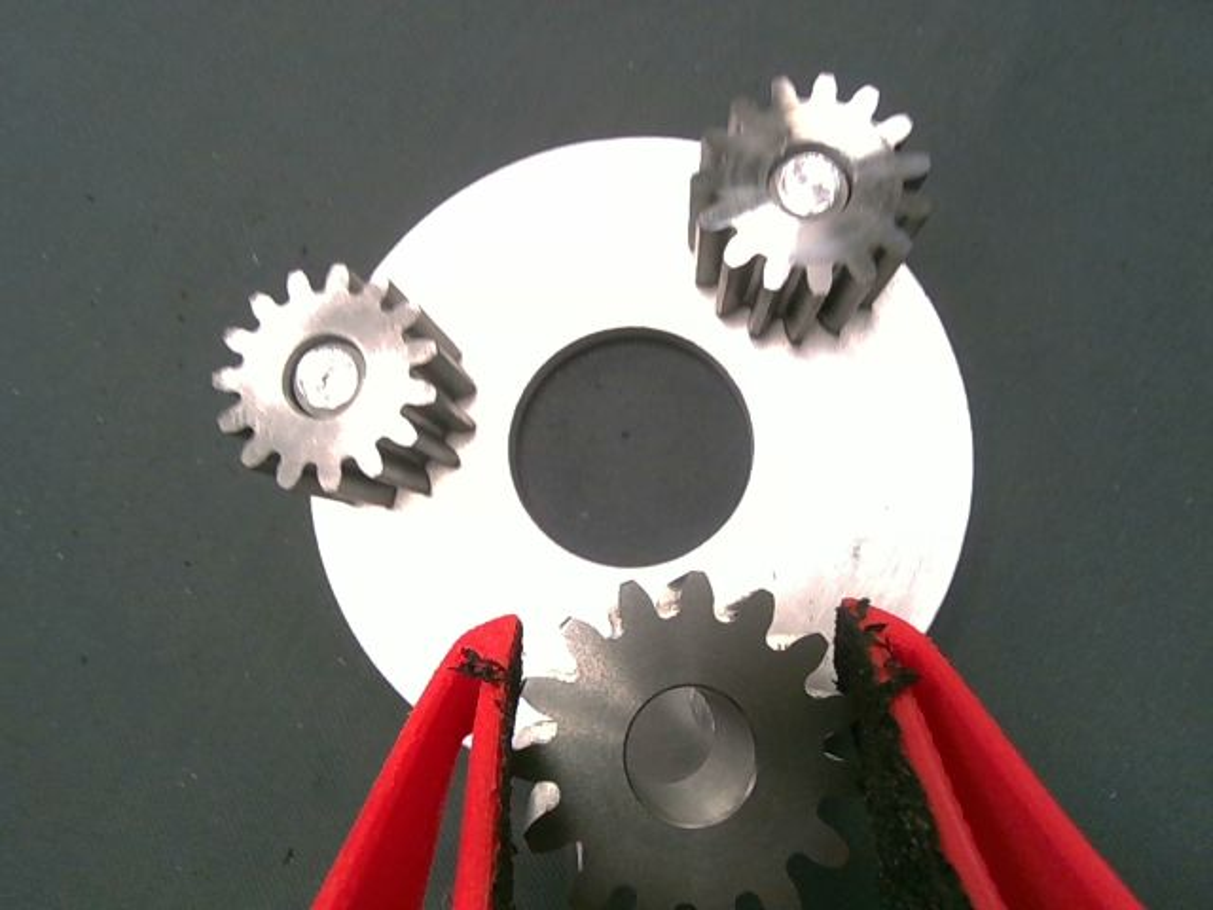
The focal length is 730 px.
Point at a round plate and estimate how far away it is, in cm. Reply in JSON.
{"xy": [561, 247], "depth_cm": 15.8}
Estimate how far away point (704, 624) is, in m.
0.09
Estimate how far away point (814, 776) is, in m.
0.09
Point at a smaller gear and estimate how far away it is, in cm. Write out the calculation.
Pixel: (351, 383)
Edges: (226, 342), (455, 433)
Size in pixels = sqrt((455 - 226)**2 + (433 - 342)**2) = 246 px
Physical size ~ 4.4 cm
Distance = focal length * physical size / size in pixels = 730 * 4.4 / 246 = 13.1 cm
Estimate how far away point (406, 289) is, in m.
0.16
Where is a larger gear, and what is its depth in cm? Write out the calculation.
Pixel: (702, 835)
Edges: (546, 741), (825, 741)
Size in pixels = 825 - 546 = 279 px
Physical size ~ 3.3 cm
Distance = focal length * physical size / size in pixels = 730 * 3.3 / 279 = 8.6 cm
